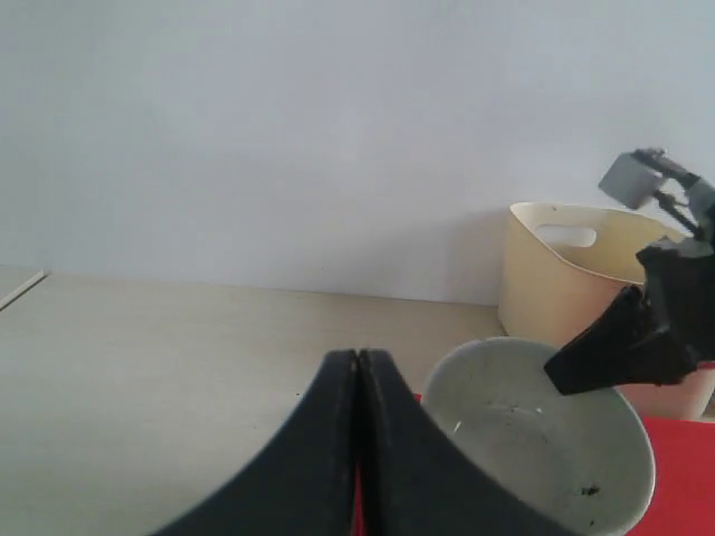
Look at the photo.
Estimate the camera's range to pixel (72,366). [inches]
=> 20.3 in
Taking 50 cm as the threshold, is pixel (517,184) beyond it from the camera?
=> yes
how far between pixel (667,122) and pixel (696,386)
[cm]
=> 31.5 cm
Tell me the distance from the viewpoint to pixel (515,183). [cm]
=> 67.1 cm
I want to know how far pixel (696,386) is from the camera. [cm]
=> 49.2 cm
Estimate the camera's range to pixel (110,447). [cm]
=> 43.1 cm
